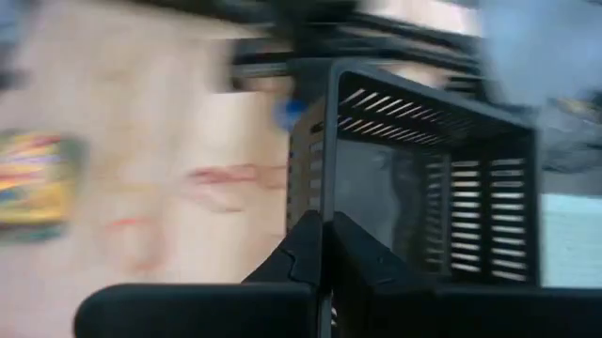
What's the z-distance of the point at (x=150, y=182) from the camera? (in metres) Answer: around 0.368 metres
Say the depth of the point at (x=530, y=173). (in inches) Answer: around 6.7 inches
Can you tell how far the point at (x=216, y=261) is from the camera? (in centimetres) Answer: around 35.8 centimetres
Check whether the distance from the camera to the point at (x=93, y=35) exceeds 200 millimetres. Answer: yes
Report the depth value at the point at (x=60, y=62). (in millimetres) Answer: around 387 millimetres
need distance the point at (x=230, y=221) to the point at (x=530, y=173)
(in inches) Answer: around 12.0 inches
